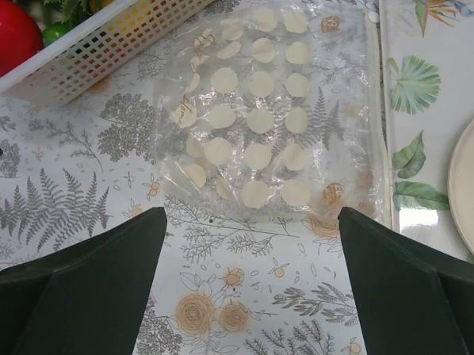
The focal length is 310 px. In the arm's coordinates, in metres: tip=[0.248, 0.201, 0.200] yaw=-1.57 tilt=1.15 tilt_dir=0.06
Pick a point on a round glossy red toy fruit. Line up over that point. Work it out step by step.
Round glossy red toy fruit: pixel (20, 32)
Spot straight below the gripper: (279, 240)
Gap right in the image ≈ -0.227 m
Gap up in the image ≈ 0.183 m
Image right, in the arm's axes = (cos(yaw), sin(yaw)) = (cos(-1.57), sin(-1.57)) = (0.001, -1.000)
Image up, in the arm's axes = (-sin(yaw), cos(yaw)) = (1.000, 0.001)
Move = gap right × image right + gap up × image up = -0.227 × (0.001, -1.000) + 0.183 × (1.000, 0.001) = (0.183, 0.227) m
New position = tip + move = (0.248, 0.201) + (0.183, 0.227) = (0.431, 0.428) m
Distance to move = √(0.183² + 0.227²) = 0.292 m
Lined up before moving (within 0.02 m)? 0.292 ≥ 0.02, so no
